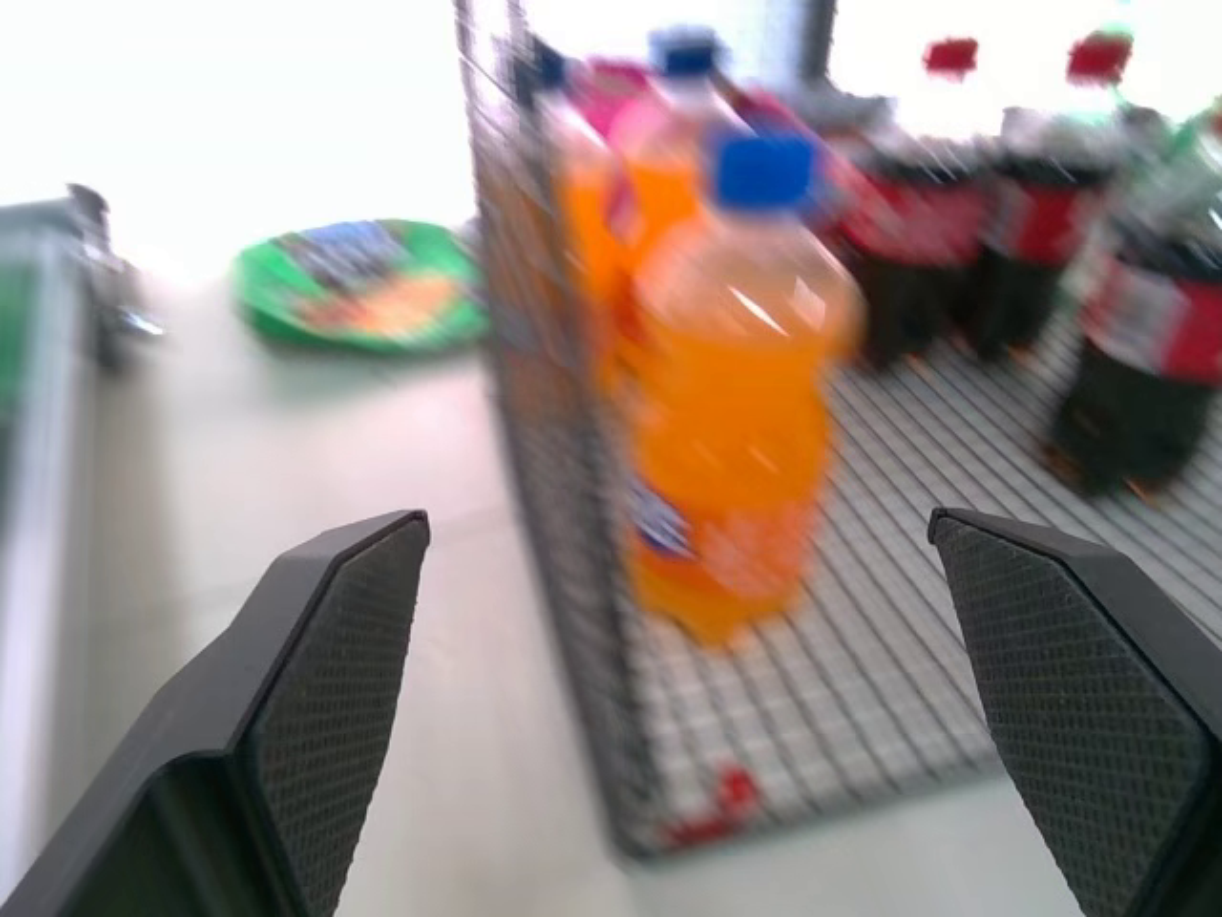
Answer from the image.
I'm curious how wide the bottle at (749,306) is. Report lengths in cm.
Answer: To grasp the bottle at (749,306), the gripper must open about 5.1 cm.
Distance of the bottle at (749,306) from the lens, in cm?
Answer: Seen from the camera, the bottle at (749,306) lies at a depth of 19.2 cm.
